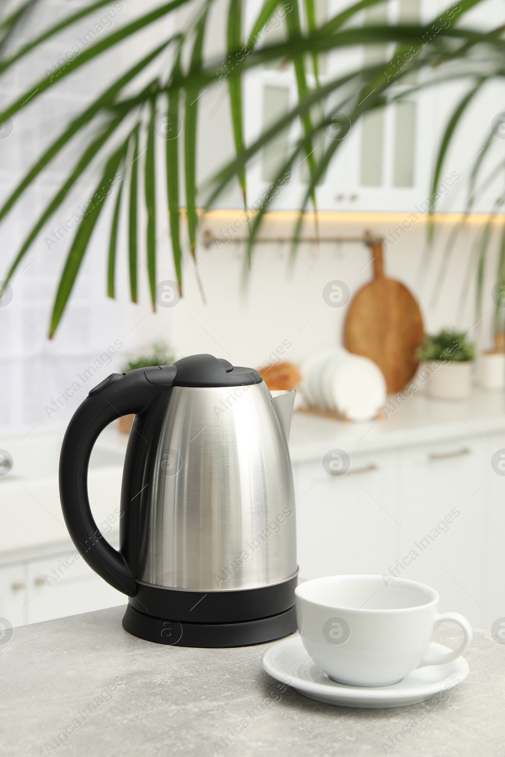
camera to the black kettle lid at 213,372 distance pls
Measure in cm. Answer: 97.9cm
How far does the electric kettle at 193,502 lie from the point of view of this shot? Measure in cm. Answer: 95.3cm
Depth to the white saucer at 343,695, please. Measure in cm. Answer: 84.2cm
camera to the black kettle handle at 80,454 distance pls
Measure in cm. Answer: 95.2cm
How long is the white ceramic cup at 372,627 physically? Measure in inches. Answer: 4.9in
